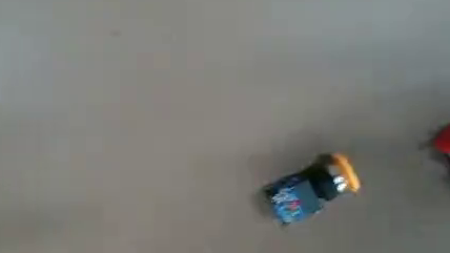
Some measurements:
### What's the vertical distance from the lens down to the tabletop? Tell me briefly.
The camera is at 370 millimeters.

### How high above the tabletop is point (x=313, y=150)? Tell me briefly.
Its height is 0 millimeters.

